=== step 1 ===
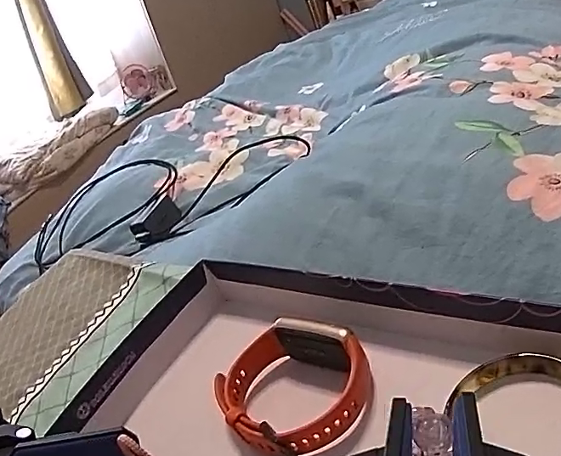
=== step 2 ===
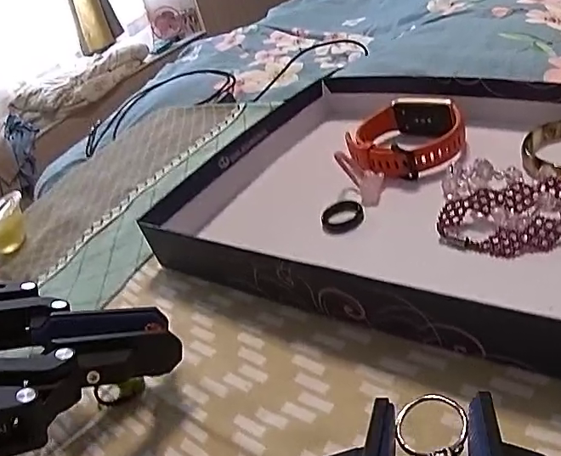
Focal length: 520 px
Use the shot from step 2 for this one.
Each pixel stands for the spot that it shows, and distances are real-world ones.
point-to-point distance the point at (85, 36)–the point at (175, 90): 179cm
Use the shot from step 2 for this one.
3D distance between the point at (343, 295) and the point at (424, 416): 6cm
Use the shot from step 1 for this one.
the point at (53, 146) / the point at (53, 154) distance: 6cm
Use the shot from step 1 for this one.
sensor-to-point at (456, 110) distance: 52cm
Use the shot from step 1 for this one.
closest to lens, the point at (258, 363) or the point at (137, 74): the point at (258, 363)
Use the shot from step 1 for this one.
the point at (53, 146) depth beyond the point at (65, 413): 186cm
